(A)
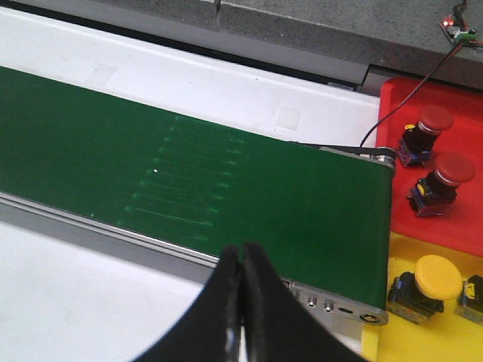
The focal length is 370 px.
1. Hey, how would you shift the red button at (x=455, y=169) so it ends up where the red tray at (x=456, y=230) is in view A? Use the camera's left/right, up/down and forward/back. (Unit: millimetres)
right: 28, down: 67, forward: 46
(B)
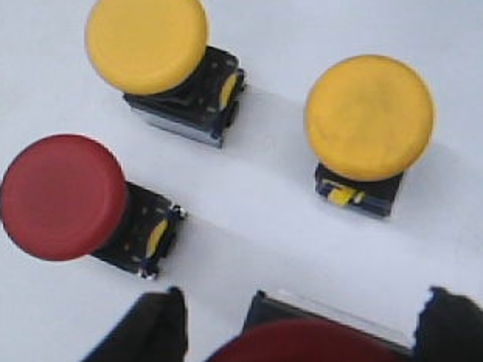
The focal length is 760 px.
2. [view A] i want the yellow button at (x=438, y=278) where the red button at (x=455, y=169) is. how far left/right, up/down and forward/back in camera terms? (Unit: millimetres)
right: 52, up: 89, forward: 67
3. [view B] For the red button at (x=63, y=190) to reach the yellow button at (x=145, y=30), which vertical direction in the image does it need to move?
up
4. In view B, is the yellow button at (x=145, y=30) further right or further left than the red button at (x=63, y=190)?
right
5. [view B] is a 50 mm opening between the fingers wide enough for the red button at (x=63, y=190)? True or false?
True.
